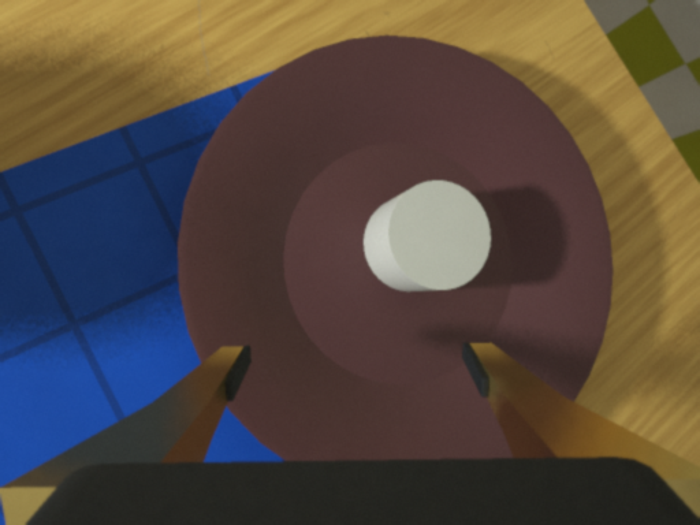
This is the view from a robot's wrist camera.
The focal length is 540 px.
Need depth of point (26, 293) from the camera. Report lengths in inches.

Point (26, 293) sits about 7.1 in away.

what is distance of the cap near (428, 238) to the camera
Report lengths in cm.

Depth: 18.1 cm.

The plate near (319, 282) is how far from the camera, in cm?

Its depth is about 20.2 cm.

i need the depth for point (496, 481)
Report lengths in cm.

Estimated at 6.5 cm.

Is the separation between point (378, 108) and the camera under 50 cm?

Yes.

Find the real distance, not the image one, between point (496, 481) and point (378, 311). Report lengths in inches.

Around 5.6 in.

